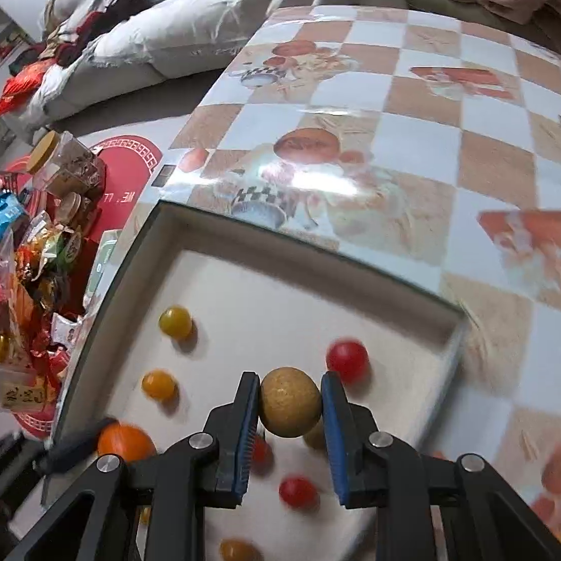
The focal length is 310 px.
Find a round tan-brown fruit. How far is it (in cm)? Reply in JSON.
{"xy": [291, 397], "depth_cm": 10.9}
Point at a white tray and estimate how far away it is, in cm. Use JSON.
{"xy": [269, 299], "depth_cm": 19.1}
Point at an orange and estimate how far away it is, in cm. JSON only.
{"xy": [126, 440], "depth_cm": 13.8}
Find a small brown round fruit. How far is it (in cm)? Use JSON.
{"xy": [238, 554], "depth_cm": 13.3}
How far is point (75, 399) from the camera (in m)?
0.185
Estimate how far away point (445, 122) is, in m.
0.193
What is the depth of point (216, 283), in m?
0.204
